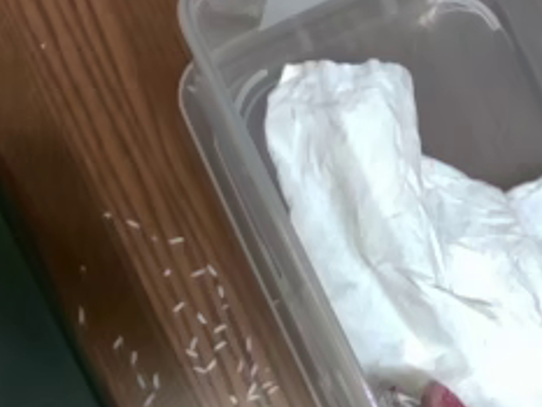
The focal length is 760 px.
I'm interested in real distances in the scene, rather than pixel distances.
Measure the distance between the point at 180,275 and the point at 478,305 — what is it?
0.453 feet

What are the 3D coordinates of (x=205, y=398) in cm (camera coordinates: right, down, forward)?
(-3.0, 9.1, 34.6)

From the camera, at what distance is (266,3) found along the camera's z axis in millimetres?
316

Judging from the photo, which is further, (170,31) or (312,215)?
(170,31)

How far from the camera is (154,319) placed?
0.348 metres

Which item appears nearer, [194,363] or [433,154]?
[194,363]

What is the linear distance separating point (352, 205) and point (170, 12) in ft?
0.420

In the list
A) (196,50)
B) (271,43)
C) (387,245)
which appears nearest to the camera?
(196,50)

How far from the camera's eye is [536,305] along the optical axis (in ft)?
1.126

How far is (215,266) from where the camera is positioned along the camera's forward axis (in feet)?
1.168

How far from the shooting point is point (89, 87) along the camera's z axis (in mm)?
361

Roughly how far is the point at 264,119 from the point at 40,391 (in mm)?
161

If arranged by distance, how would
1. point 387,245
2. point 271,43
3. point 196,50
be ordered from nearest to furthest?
point 196,50 → point 387,245 → point 271,43

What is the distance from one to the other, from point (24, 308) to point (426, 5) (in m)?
0.241

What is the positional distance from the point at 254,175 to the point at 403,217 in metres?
0.092

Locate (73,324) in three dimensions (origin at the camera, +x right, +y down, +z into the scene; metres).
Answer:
(-0.090, 0.055, 0.343)

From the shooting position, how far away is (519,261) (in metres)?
0.348

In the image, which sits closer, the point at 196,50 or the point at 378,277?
the point at 196,50

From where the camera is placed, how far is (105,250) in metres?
0.350

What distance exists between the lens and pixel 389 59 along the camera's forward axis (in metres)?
0.379

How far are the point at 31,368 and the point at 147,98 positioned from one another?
135 mm

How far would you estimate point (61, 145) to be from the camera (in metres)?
0.355

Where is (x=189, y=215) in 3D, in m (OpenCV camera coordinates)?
(-0.038, 0.006, 0.358)
